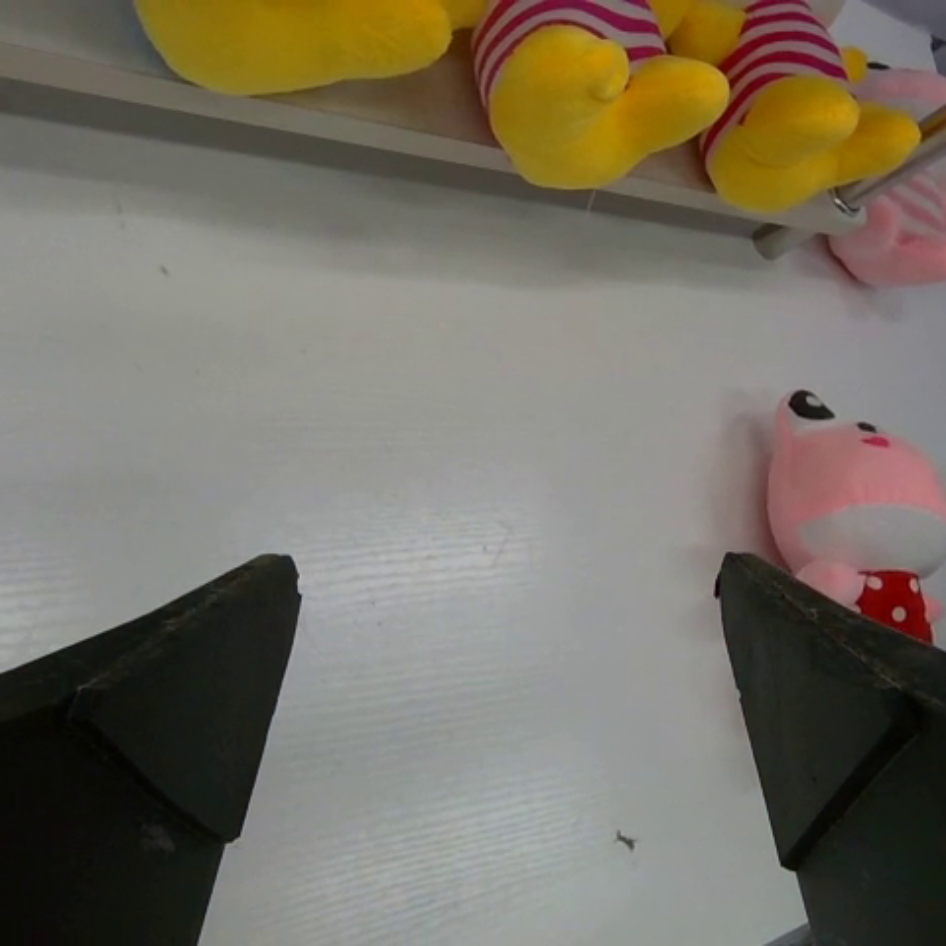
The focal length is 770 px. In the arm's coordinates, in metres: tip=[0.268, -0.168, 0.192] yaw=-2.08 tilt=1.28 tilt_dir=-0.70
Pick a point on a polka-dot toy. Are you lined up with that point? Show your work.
Polka-dot toy: at (858, 513)
Where the gripper would land if lowered vertically: (274, 662)
Offset right in the image ~ 0.271 m
Offset up in the image ~ 0.081 m
Image right, in the arm's axes = (cos(yaw), sin(yaw)) = (cos(-2.08), sin(-2.08)) = (-0.487, -0.873)
Image up, in the arm's axes = (-sin(yaw), cos(yaw)) = (0.873, -0.487)
Move = offset right * image right + offset up * image up = 0.271 * (-0.487, -0.873) + 0.081 * (0.873, -0.487) = (-0.061, -0.276) m
Goal = tip + move = (0.268, -0.168) + (-0.061, -0.276) = (0.207, -0.444) m
Distance to move = sqrt((-0.061)**2 + (-0.276)**2) = 0.283 m
Lined up (within 0.02 m)? 0.283 >= 0.02, so no
